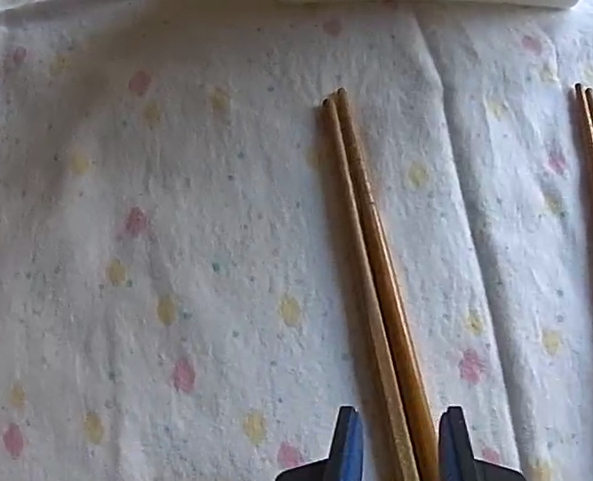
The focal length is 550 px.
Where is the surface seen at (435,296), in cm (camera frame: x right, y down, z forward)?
(4.2, 1.7, 16.1)

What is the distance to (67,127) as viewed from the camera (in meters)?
0.176

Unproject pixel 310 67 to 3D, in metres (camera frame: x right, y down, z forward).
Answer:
(0.003, -0.060, 0.183)

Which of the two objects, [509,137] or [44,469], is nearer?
[44,469]

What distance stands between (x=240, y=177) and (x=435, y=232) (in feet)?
0.208

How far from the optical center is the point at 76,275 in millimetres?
161

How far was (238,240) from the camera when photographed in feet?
0.542

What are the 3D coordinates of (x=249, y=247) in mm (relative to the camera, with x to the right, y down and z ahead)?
(-14, 2, 165)

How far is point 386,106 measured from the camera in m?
0.179

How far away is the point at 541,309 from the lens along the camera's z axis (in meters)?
0.160

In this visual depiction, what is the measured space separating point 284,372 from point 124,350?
4.9 centimetres

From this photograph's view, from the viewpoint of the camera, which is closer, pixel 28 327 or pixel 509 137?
pixel 28 327

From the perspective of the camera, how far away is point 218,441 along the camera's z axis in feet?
0.484

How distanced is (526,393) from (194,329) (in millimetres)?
102

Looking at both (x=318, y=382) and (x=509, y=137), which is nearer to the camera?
(x=318, y=382)

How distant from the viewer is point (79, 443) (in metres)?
0.146

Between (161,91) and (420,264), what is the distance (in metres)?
0.104

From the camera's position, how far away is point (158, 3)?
19.2 cm

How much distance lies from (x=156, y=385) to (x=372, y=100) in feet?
0.374

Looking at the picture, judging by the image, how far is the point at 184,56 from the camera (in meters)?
0.184

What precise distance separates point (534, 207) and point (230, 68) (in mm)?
114
